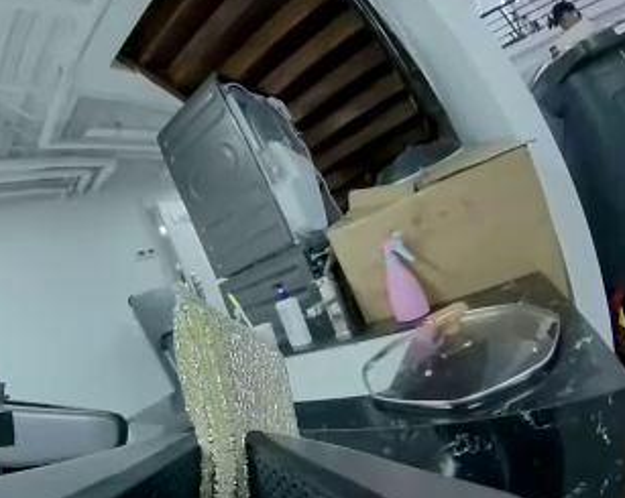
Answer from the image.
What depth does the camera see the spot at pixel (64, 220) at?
2.0 metres.
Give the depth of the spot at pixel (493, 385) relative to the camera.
0.3 metres.
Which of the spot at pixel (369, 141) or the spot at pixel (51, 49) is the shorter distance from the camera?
The spot at pixel (51, 49).
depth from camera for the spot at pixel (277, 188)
1.2 metres.
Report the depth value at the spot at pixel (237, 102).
1.3 metres.
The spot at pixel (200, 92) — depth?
1.3 metres.
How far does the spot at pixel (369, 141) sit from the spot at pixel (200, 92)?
1.6 metres.
